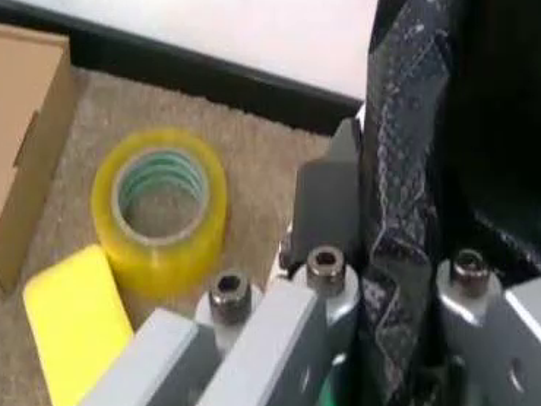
How far does the yellow tape roll near <160, 206> lie from the point of view of this shot, in centimetres? No need to be exact. Just the number.
50

Camera distance of point <360, 54>, in centimetres? No need to be exact. Just the number.
49

From the camera, how far is point <182, 24>, in centimetres? No need to be exact. Just the number.
51

Hey, which is nearer the camera, point <492, 364> or point <104, 235>?
point <492, 364>

Next, the distance between point <130, 35> and the yellow tape roll near <160, 206>. (in centimetres) No need to be exact. Just the number.
15

